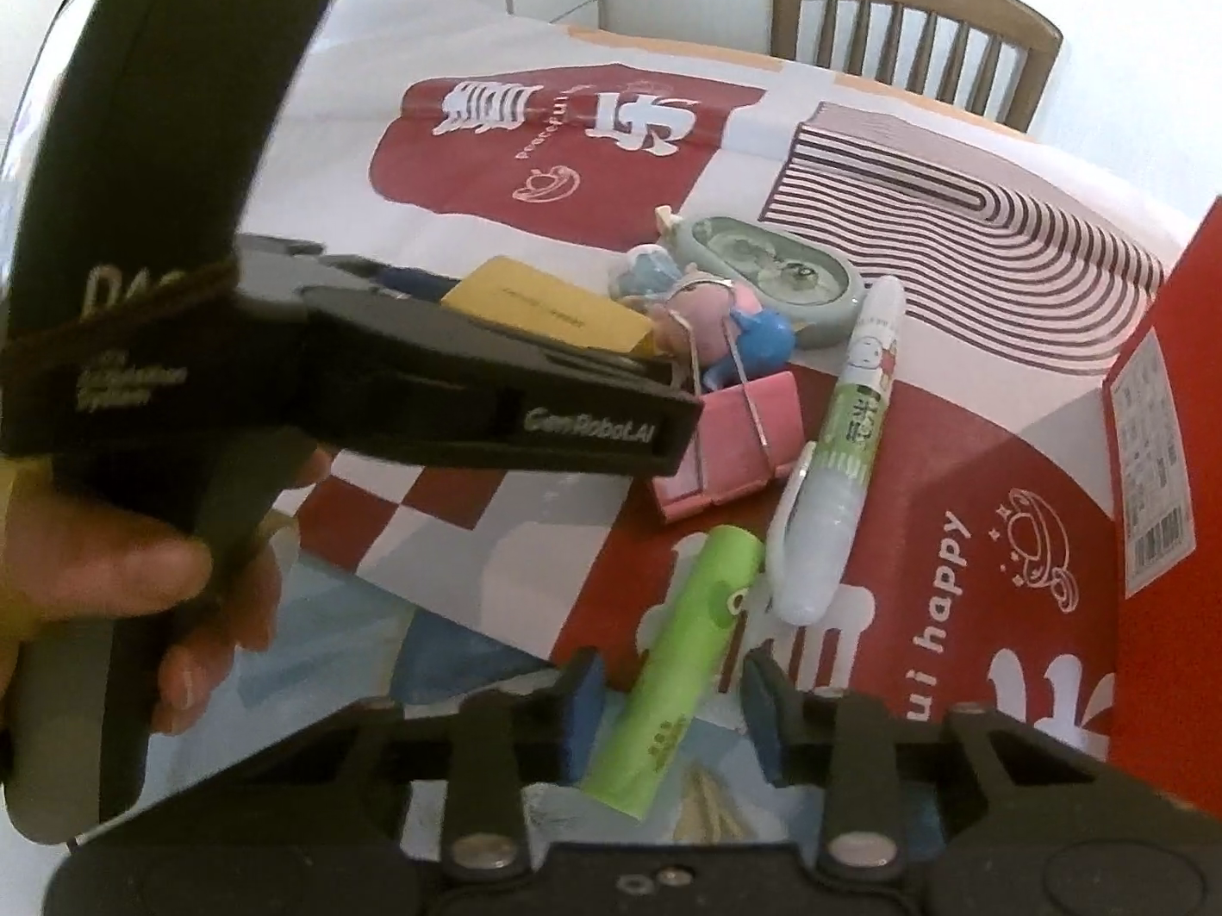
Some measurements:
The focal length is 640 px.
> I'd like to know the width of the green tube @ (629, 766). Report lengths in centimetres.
Approximately 1.8 cm.
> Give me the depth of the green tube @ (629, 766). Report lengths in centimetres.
The camera is 14.4 cm from the green tube @ (629, 766).
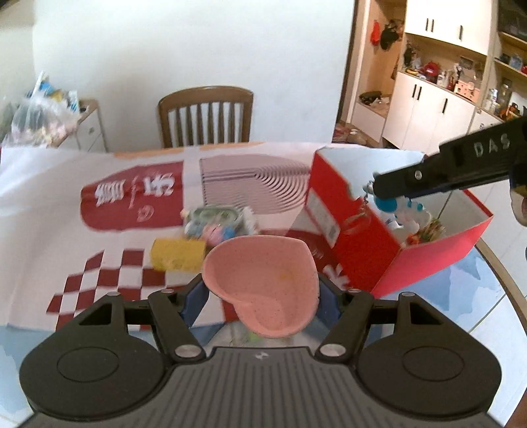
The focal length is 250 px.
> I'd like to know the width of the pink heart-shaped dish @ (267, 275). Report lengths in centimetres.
Approximately 5.8 cm.
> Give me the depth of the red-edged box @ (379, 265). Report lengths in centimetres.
The camera is 24.7 cm from the red-edged box @ (379, 265).
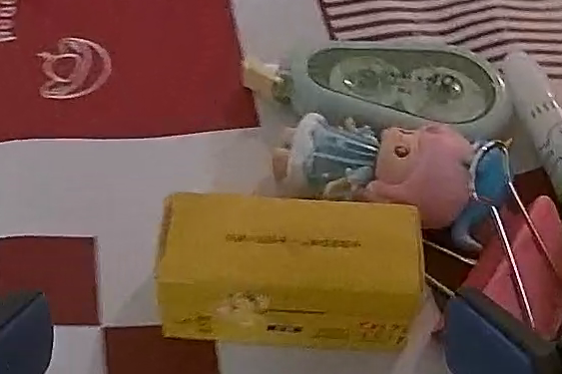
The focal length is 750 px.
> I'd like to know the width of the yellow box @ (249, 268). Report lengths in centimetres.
Approximately 4.0 cm.
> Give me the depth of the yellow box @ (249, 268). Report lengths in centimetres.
The camera is 19.0 cm from the yellow box @ (249, 268).
